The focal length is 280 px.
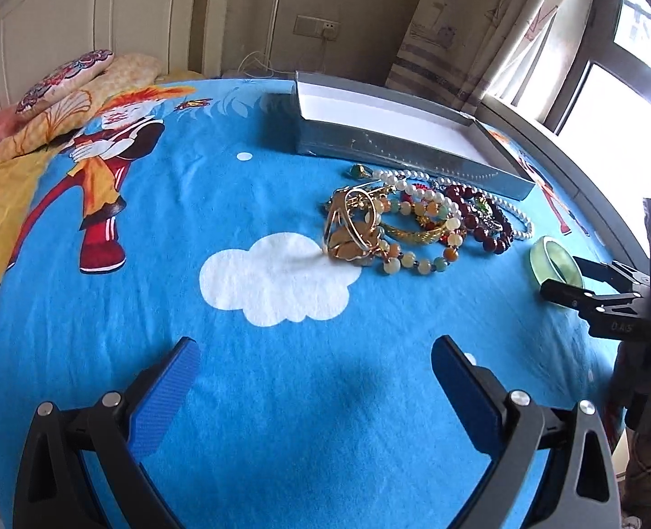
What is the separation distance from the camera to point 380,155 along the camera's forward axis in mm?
228

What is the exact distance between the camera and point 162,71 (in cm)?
70.5

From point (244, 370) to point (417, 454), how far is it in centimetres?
8.9

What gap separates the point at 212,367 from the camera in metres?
0.111

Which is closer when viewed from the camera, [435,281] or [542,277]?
[435,281]

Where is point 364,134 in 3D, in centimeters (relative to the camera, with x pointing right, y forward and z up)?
(3.2, 21.1, 10.6)

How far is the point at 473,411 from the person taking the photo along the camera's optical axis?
0.241 feet

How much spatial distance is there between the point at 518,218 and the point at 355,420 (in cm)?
28.2

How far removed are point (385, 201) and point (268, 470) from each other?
0.173 meters

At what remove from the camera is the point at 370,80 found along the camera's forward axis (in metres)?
1.010

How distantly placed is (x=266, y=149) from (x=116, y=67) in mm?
842

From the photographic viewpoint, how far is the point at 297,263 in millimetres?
156

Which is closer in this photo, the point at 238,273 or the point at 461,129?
the point at 238,273

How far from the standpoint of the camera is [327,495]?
87 millimetres

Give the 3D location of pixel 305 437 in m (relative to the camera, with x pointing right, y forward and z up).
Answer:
(-0.008, 0.101, -0.073)

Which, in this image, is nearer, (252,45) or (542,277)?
(542,277)

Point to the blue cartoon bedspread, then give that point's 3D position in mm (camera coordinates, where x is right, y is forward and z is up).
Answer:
(227, 190), at (-67, 180, 51)

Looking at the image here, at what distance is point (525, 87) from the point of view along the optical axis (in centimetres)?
60.5
